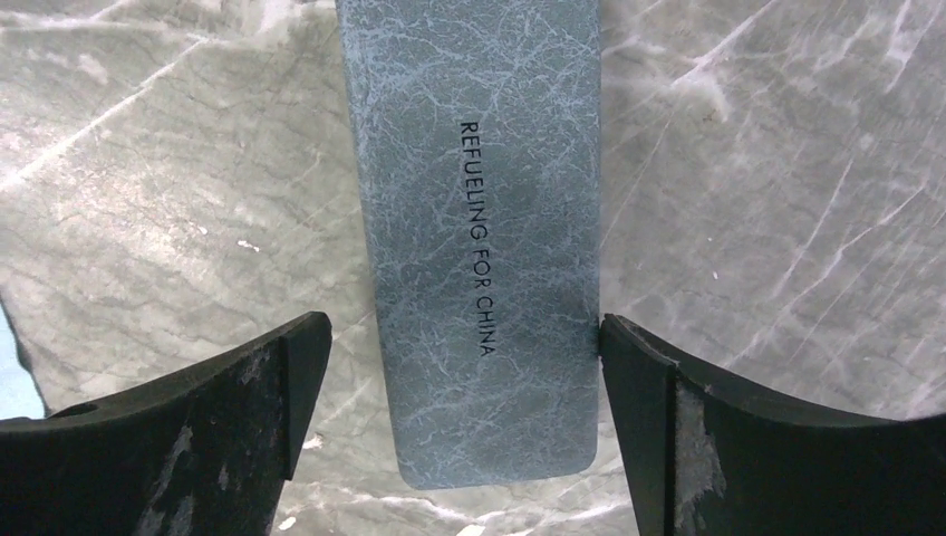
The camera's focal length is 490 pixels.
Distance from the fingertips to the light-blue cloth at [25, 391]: 6.2 inches.
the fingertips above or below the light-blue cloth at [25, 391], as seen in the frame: Above.
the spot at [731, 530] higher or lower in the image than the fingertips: Lower.
